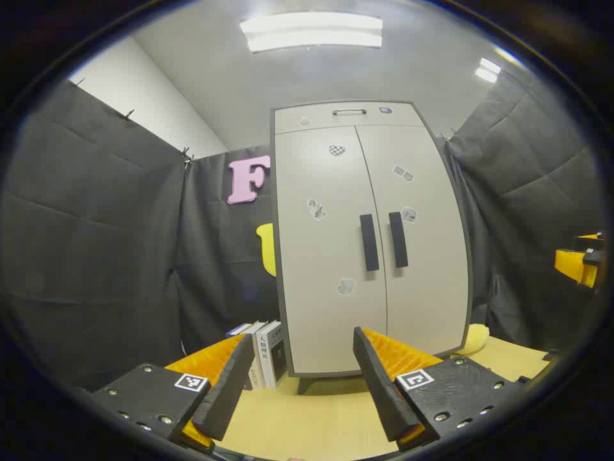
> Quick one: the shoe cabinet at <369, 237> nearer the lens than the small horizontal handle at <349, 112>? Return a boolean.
true
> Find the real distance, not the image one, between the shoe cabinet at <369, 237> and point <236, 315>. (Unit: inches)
34.8 inches
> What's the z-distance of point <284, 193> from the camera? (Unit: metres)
0.563 metres
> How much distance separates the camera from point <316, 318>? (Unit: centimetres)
48.3 centimetres
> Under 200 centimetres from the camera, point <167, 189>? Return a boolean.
true
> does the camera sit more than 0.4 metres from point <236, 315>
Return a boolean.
true
